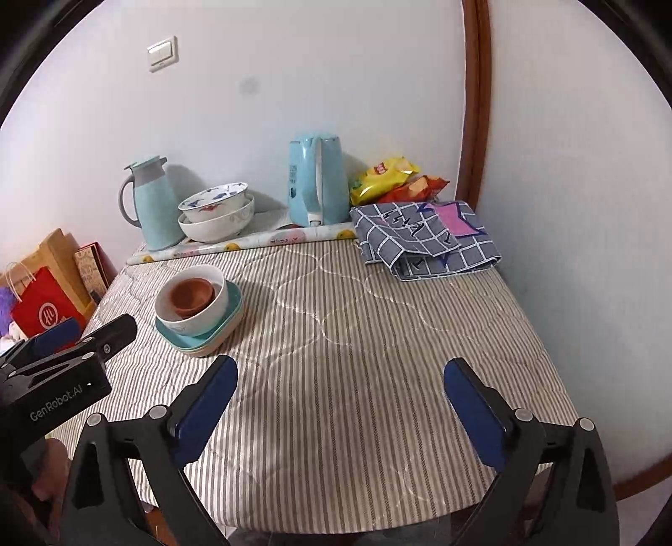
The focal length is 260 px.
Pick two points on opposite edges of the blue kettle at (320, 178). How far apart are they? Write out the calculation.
Actual size ≈ 12.6 cm
Opposite edges: (288, 182), (346, 176)
Size in pixels = √((346 - 288)² + (182 - 176)²) = 58 px
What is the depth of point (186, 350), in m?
0.30
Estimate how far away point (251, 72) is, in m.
0.44
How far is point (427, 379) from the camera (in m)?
0.30
